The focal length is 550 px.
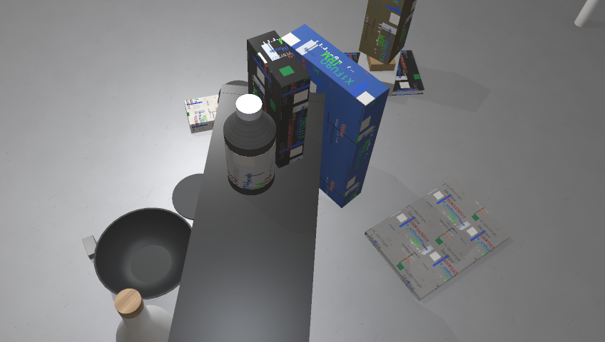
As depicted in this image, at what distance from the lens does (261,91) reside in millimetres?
692

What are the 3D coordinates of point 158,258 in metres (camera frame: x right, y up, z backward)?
(-0.258, -0.156, -0.972)

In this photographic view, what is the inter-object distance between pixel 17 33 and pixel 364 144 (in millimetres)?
894

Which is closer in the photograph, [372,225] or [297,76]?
[297,76]

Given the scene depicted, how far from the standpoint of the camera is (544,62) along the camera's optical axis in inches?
52.15

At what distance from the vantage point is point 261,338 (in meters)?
0.625

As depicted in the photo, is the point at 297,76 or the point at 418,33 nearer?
the point at 297,76

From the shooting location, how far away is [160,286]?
0.939 meters

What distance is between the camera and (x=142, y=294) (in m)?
0.916

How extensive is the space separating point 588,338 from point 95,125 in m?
1.022

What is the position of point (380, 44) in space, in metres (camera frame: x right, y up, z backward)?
(0.164, 0.266, -1.146)

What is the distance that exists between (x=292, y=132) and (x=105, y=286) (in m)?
0.429

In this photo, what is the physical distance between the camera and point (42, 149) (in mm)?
1094

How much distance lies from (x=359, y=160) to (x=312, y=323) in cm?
29.1

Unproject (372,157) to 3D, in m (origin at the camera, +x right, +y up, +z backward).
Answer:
(0.144, 0.029, -1.132)

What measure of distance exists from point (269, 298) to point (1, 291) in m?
0.548

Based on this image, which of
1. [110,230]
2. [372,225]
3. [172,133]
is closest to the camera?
[110,230]

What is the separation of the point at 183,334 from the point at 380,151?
64.2 cm

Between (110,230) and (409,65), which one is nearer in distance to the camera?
(110,230)

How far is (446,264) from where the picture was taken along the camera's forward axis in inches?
38.95

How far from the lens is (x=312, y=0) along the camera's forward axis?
1404mm

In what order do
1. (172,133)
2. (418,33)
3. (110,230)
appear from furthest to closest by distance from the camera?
1. (418,33)
2. (172,133)
3. (110,230)

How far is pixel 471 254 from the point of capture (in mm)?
1004
